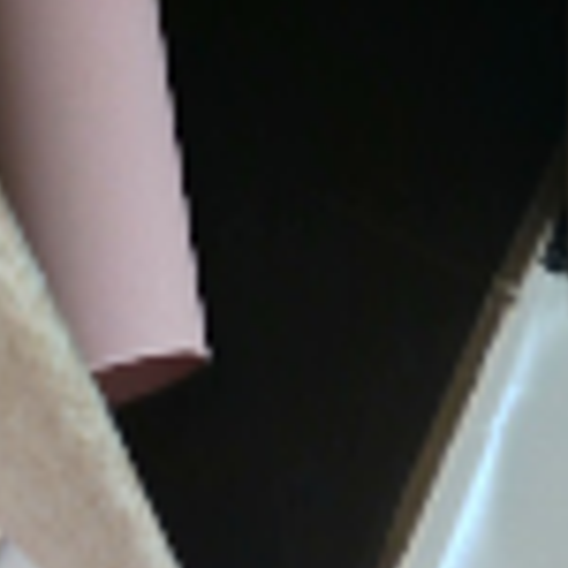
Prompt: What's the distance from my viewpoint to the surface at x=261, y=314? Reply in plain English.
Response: The distance from the camera to the surface at x=261, y=314 is 33.9 cm.

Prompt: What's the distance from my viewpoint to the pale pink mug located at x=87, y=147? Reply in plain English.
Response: The distance from the camera to the pale pink mug located at x=87, y=147 is 29.0 cm.

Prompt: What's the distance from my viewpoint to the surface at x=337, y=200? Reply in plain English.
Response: The distance from the camera to the surface at x=337, y=200 is 35.5 cm.

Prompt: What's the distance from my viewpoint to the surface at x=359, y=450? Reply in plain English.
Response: The distance from the camera to the surface at x=359, y=450 is 31.1 cm.

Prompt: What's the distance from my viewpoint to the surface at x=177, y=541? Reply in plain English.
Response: The distance from the camera to the surface at x=177, y=541 is 30.9 cm.

